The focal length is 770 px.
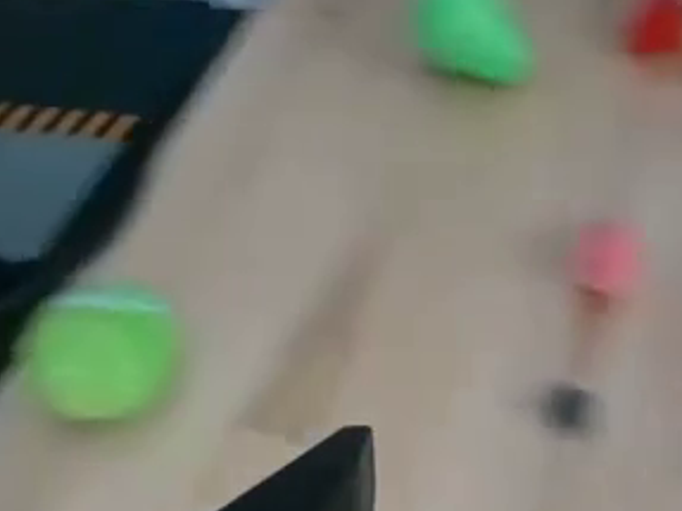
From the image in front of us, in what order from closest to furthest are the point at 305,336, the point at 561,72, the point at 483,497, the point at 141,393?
the point at 483,497
the point at 141,393
the point at 305,336
the point at 561,72

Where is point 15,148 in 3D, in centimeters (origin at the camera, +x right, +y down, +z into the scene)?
(-16.1, -5.2, 42.8)

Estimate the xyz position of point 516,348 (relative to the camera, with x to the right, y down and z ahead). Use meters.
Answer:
(0.068, 0.036, 0.290)

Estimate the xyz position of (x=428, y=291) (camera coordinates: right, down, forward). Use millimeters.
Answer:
(37, 15, 316)

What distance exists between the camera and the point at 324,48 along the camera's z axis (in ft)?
1.426

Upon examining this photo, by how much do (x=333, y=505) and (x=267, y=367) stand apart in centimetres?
22.8

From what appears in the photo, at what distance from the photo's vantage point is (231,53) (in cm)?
44.8

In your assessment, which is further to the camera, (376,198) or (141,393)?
(376,198)

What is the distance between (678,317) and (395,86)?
191 mm

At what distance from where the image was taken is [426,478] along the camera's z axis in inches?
10.37

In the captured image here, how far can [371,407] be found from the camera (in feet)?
0.940

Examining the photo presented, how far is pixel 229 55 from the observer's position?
17.59 inches

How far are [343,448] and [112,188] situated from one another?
31.8 centimetres

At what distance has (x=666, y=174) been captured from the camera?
33.0cm

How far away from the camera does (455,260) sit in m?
0.324

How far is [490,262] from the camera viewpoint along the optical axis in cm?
31.9

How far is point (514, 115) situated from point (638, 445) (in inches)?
7.13

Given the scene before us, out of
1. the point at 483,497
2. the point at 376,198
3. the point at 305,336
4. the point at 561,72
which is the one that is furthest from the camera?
the point at 561,72

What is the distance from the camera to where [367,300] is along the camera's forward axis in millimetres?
319

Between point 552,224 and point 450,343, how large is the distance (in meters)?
0.073

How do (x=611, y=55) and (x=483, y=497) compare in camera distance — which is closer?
(x=483, y=497)

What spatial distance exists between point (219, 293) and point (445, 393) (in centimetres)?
11.0
